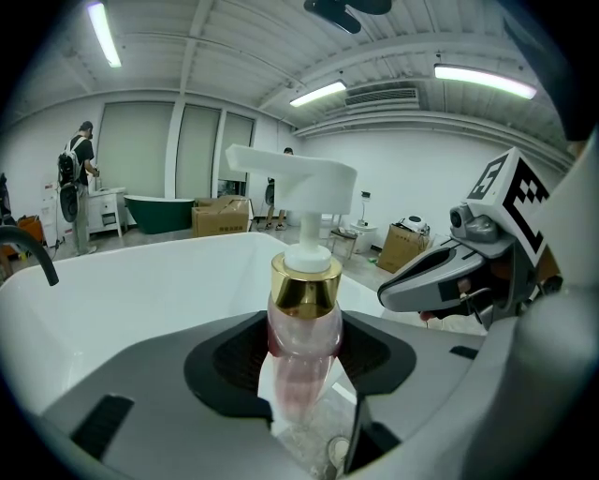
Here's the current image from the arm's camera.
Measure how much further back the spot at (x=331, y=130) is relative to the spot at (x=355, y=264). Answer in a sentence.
The offset in depth of the spot at (x=331, y=130) relative to the spot at (x=355, y=264) is 0.83 metres.
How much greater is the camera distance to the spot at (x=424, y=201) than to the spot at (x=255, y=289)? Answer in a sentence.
The depth of the spot at (x=424, y=201) exceeds that of the spot at (x=255, y=289) by 1.30 metres.
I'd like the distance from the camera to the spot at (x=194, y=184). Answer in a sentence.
The spot at (x=194, y=184) appears at a camera distance of 2.57 metres.
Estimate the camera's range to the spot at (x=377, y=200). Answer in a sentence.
The spot at (x=377, y=200) has a depth from the camera of 2.67 metres.
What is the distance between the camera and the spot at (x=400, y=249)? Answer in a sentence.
The spot at (x=400, y=249) appears at a camera distance of 1.78 metres.
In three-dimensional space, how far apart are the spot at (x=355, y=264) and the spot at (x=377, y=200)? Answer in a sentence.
The 3D distance between the spot at (x=355, y=264) and the spot at (x=377, y=200) comes to 1.52 metres.
